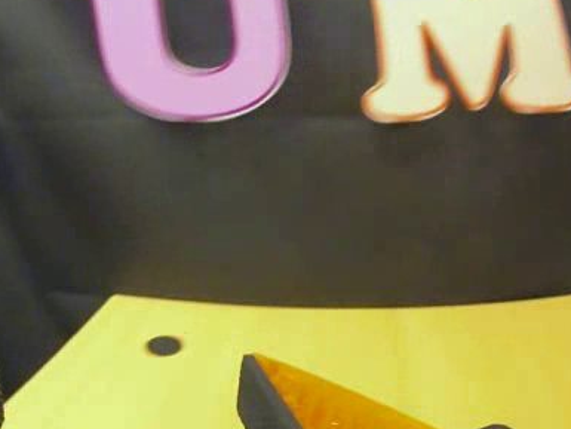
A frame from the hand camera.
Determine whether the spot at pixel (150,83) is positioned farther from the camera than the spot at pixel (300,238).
no
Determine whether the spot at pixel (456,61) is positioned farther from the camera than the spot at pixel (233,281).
no
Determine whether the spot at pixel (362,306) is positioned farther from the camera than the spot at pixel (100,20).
yes
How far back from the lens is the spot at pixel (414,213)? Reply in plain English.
That's 67.6 cm.
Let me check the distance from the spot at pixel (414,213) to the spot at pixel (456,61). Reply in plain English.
~24.0 cm
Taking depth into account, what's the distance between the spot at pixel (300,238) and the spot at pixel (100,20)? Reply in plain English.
Close to 45.6 cm.
